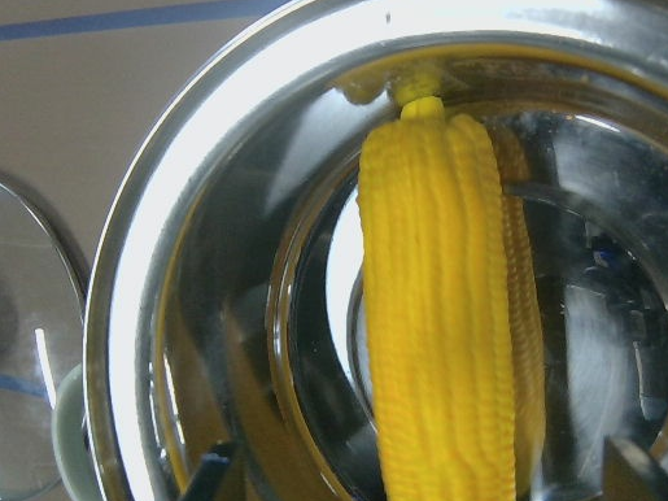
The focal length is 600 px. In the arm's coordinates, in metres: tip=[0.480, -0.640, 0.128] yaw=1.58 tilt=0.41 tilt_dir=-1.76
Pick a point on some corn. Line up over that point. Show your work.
Corn: at (440, 222)
Going straight down, the gripper lands at: (450, 422)
Gap right in the picture ~ 0.000 m
Gap up in the picture ~ 0.061 m
Picture right, in the arm's axes = (cos(yaw), sin(yaw)) = (cos(1.58), sin(1.58)) = (-0.009, 1.000)
Picture up, in the arm's axes = (-sin(yaw), cos(yaw)) = (-1.000, -0.009)
Move = gap right * picture right + gap up * picture up = 0.000 * (-0.009, 1.000) + 0.061 * (-1.000, -0.009) = (-0.061, -0.001) m
Goal = tip + move = (0.480, -0.640) + (-0.061, -0.001) = (0.419, -0.641) m
Distance to move = sqrt((-0.061)**2 + (-0.001)**2) = 0.061 m
Already lined up (within 0.02 m)? 0.061 >= 0.02, so no
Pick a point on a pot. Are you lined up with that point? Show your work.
Pot: at (638, 92)
Going straight down, the gripper lands at: (450, 422)
Gap right in the picture ~ 0.055 m
Gap up in the picture ~ 0.092 m
Picture right, in the arm's axes = (cos(yaw), sin(yaw)) = (cos(1.58), sin(1.58)) = (-0.009, 1.000)
Picture up, in the arm's axes = (-sin(yaw), cos(yaw)) = (-1.000, -0.009)
Move = gap right * picture right + gap up * picture up = 0.055 * (-0.009, 1.000) + 0.092 * (-1.000, -0.009) = (-0.092, 0.054) m
Goal = tip + move = (0.480, -0.640) + (-0.092, 0.054) = (0.388, -0.586) m
Distance to move = sqrt((-0.092)**2 + 0.054**2) = 0.107 m
Lined up (within 0.02 m)? 0.107 >= 0.02, so no
